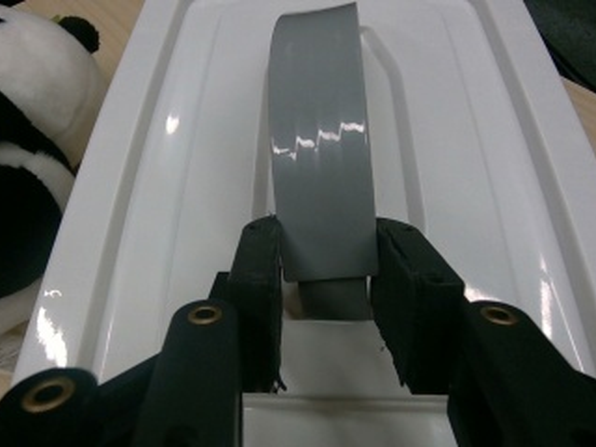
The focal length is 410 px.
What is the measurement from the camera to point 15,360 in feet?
0.755

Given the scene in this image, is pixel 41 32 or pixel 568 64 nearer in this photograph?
pixel 41 32

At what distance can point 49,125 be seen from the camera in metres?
0.234

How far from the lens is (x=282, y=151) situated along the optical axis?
105 mm

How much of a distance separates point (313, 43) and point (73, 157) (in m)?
0.207

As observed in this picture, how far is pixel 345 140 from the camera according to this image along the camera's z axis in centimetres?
10.2

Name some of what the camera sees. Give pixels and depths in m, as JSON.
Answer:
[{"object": "grey strap handle", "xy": [321, 159], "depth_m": 0.102}]

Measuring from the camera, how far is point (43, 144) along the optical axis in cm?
22.0

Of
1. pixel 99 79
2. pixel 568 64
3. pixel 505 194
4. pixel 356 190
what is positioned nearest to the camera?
pixel 356 190

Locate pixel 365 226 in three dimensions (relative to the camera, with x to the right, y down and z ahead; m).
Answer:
(0.017, 0.001, 0.100)

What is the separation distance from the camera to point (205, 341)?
0.062m

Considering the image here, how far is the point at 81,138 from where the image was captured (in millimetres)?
256

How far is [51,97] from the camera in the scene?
23.2 cm

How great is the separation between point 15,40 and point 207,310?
247 millimetres

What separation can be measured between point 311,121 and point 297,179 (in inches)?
0.62

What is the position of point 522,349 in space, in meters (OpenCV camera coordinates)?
(0.034, 0.019, 0.061)

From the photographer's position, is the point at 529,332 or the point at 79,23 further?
the point at 79,23

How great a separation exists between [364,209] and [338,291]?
22 mm
